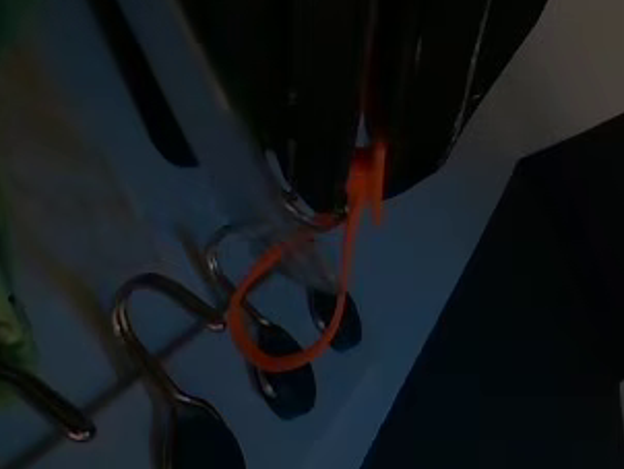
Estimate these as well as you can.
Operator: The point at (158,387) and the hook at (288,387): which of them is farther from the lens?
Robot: The more distant is the hook at (288,387).
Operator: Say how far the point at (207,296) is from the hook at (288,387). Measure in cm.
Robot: About 3 centimeters apart.
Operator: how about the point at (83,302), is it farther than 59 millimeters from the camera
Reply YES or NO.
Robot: YES
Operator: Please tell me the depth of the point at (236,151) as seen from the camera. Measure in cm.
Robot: About 9 centimeters.
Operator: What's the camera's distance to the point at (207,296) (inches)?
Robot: Roughly 7 inches.
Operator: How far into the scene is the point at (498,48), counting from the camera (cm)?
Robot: That's 8 centimeters.
